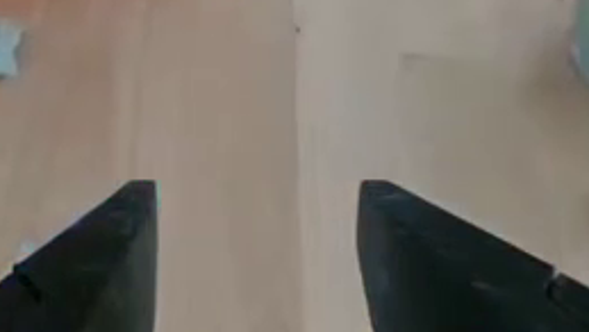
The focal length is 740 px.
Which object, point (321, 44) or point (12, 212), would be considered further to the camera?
point (321, 44)

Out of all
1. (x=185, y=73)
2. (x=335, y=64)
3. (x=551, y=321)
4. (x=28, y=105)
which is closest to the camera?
(x=551, y=321)

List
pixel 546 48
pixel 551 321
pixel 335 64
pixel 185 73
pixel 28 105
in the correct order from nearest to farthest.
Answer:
pixel 551 321 → pixel 28 105 → pixel 185 73 → pixel 335 64 → pixel 546 48

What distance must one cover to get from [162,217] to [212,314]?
4.0 centimetres

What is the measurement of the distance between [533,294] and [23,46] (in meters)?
0.264

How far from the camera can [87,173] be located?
0.873 ft

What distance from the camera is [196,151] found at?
0.925 ft

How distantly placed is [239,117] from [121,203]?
0.202 metres

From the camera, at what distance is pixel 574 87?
342 millimetres

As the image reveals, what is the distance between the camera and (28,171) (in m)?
0.261

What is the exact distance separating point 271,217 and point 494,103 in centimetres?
11.6

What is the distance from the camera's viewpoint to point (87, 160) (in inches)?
10.62

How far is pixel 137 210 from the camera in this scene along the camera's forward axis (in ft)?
0.305

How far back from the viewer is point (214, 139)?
0.286m

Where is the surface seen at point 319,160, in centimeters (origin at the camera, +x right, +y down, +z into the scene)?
(0.9, -0.3, 29.2)

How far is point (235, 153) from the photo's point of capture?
0.285m

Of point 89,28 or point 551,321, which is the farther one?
point 89,28

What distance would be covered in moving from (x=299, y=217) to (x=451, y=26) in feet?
0.436

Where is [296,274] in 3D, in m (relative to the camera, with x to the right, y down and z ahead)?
(0.000, 0.037, 0.262)

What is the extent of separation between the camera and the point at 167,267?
0.830 feet

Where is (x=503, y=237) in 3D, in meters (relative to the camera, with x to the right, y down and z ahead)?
(0.075, 0.025, 0.289)

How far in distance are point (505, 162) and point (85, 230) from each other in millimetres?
249
